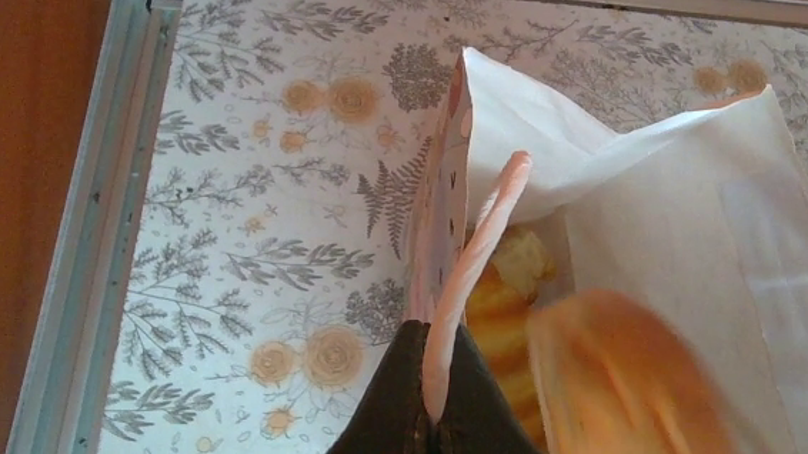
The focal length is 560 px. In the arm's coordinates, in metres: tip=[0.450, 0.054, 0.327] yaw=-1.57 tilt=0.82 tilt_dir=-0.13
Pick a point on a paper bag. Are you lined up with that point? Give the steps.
Paper bag: pixel (694, 214)
Spot straight below the gripper: (367, 358)
Error right in the image ≈ 0.132 m
Error up in the image ≈ 0.057 m
Image right, in the arm's axes = (cos(yaw), sin(yaw)) = (cos(-1.57), sin(-1.57)) = (0.001, -1.000)
Image up, in the arm's axes = (-sin(yaw), cos(yaw)) = (1.000, 0.001)
Move = error right * image right + error up * image up = 0.132 * (0.001, -1.000) + 0.057 * (1.000, 0.001) = (0.057, -0.132) m
New position = tip + move = (0.450, 0.054) + (0.057, -0.132) = (0.507, -0.078) m
Distance to move = sqrt(0.057^2 + (-0.132)^2) = 0.144 m
Lined up (within 0.02 m)? 0.144 >= 0.02, so no
